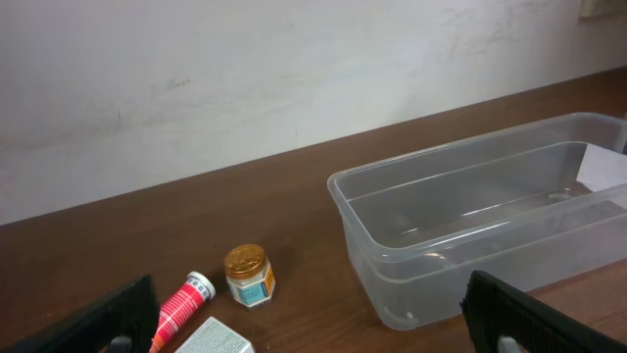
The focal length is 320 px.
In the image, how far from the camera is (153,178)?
59.5 centimetres

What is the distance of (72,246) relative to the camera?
1.507ft

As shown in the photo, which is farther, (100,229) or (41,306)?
(100,229)

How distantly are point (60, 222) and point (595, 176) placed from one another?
0.766m

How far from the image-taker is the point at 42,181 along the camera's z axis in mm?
544

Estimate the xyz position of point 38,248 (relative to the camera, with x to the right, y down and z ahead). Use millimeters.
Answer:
(-411, 106, 468)

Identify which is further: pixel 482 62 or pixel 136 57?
pixel 482 62

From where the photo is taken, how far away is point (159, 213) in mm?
506

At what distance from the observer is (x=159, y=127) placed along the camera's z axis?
56.2 cm

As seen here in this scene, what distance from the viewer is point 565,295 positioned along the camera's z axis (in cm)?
27.4

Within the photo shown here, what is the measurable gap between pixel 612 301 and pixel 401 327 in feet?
0.582

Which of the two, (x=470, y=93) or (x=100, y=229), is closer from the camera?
(x=100, y=229)

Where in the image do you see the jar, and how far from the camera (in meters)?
(247, 275), 0.292 meters

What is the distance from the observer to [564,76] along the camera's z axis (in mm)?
771

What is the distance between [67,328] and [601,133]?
1.538 feet

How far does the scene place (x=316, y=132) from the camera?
0.650 m

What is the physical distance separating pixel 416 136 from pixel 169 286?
0.487 meters

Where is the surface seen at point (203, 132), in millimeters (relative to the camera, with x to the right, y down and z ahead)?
(-206, -82, 586)
